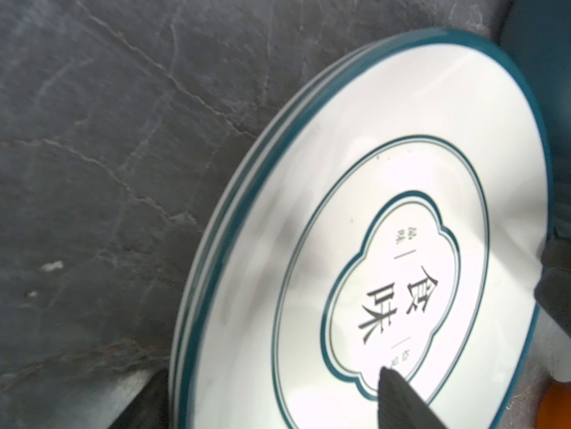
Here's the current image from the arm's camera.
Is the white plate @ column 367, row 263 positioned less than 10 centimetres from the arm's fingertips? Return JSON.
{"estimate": true}
